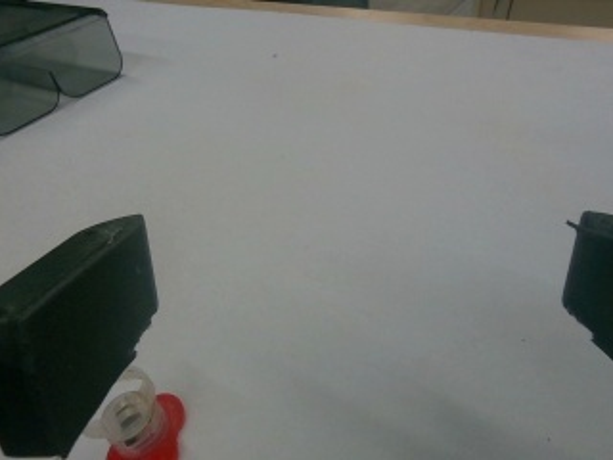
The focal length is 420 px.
Query: Check whether the distance from the camera to the spot at <179, 161> is below 52 centimetres.
Result: Yep
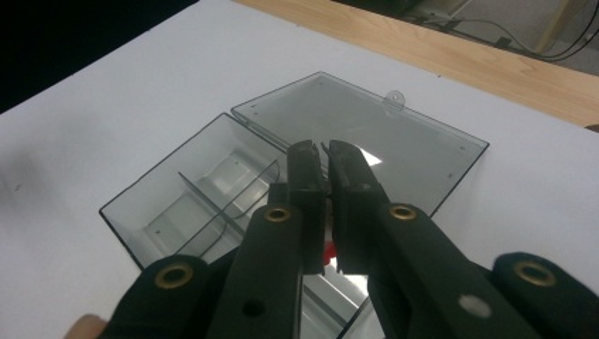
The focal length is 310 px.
Query: Check whether the distance from the camera to the spot at <493, 158> is below 30 centimetres.
Result: Yep
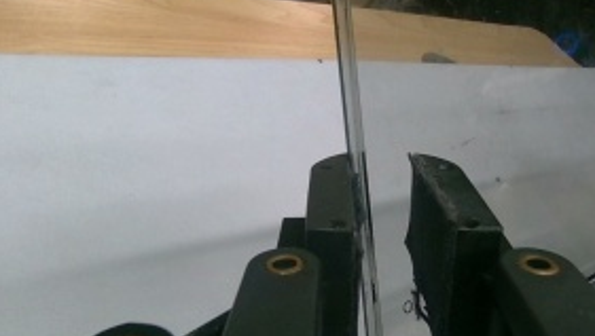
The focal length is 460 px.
Query: Check whether the distance from the camera to the spot at <85, 273> is below 20 centimetres.
Result: Yep
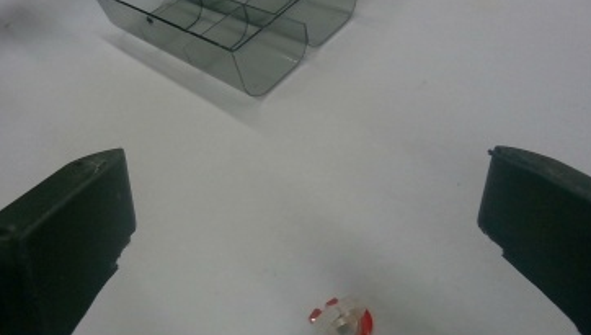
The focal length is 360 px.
Query: Check whether the distance from the camera to the spot at <186, 20> is below 50 centimetres.
Result: Yep
